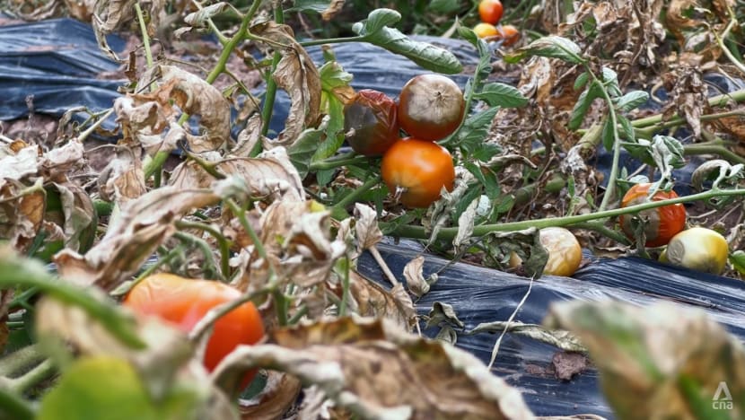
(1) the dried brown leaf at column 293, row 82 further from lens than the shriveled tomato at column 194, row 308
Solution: yes
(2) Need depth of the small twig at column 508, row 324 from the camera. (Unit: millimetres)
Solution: 977
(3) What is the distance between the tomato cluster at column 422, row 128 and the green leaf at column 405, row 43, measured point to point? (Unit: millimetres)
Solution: 80
